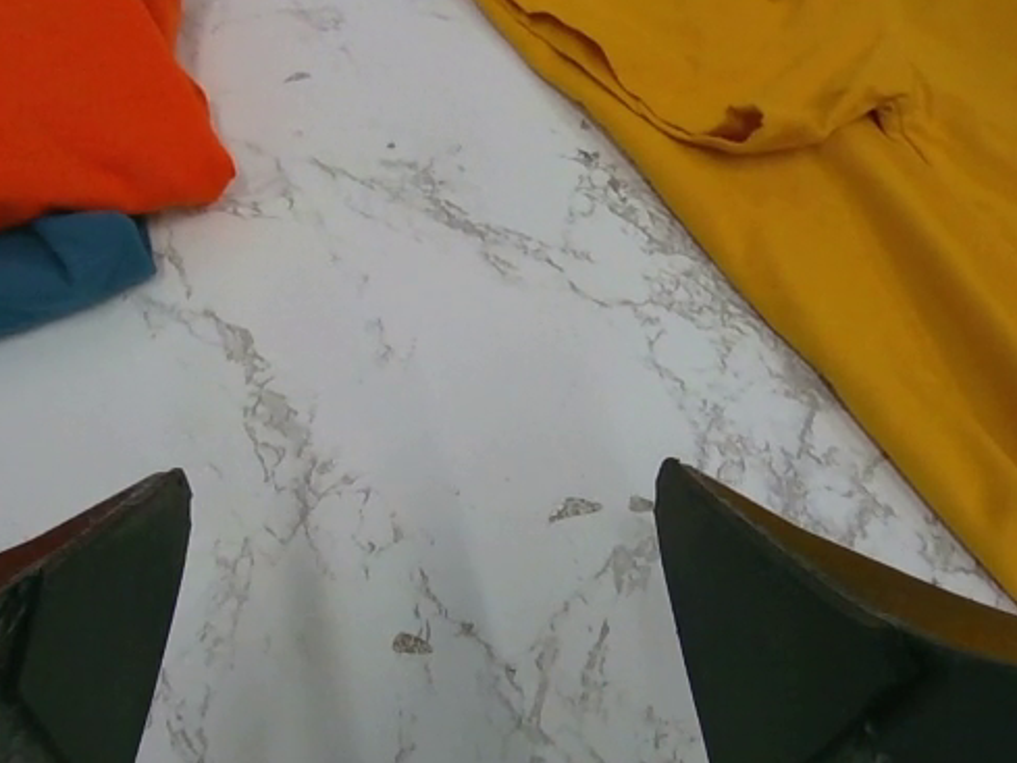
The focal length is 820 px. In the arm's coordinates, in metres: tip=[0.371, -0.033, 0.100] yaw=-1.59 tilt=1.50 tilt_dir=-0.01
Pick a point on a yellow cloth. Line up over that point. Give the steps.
Yellow cloth: pixel (841, 88)
Going straight down, the gripper lands at: (436, 645)
Error right in the picture ≈ 0.158 m
Error up in the picture ≈ 0.205 m
Picture right, in the arm's axes = (cos(yaw), sin(yaw)) = (cos(-1.59), sin(-1.59)) = (-0.019, -1.000)
Picture up, in the arm's axes = (-sin(yaw), cos(yaw)) = (1.000, -0.019)
Move = error right × picture right + error up × picture up = 0.158 × (-0.019, -1.000) + 0.205 × (1.000, -0.019) = (0.202, -0.162) m
Goal = tip + move = (0.371, -0.033) + (0.202, -0.162) = (0.573, -0.195) m
Length of the move = √(0.202² + (-0.162)²) = 0.259 m
Lined up already (within 0.02 m)? 0.259 ≥ 0.02, so no
